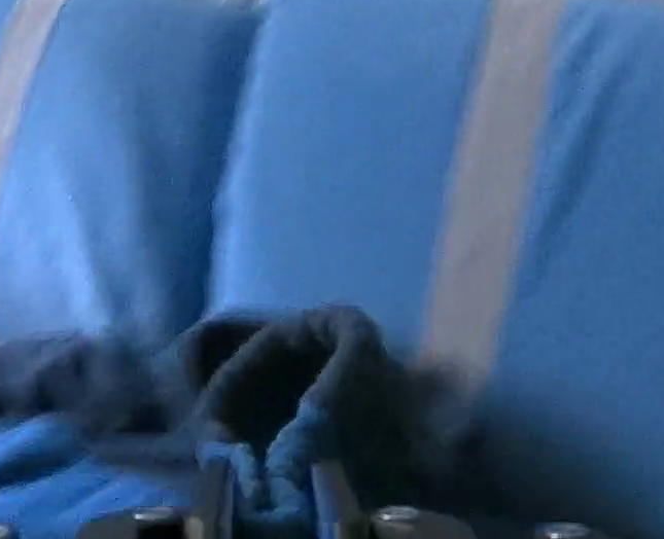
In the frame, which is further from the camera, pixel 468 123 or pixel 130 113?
pixel 130 113

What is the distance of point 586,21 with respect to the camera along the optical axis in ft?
1.42

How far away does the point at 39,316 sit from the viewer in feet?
1.73

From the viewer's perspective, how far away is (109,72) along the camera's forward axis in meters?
0.53

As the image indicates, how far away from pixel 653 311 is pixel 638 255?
0.03 meters

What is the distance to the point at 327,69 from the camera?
1.582 ft

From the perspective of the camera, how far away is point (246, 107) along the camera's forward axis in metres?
0.51

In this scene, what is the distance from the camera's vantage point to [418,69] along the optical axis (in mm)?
459

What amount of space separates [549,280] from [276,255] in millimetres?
173

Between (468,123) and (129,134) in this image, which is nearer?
(468,123)

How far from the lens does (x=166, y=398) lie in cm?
47.4

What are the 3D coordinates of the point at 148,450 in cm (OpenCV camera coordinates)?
(-11.2, 11.1, 45.5)

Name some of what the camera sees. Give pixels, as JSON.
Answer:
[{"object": "dark collar", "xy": [283, 353]}]

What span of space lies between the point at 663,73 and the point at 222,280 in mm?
312

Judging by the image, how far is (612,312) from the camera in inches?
16.09

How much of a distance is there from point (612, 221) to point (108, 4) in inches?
15.71

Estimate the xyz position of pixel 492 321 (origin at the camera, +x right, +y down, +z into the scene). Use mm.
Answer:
(92, 29, 434)

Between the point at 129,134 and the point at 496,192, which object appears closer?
the point at 496,192
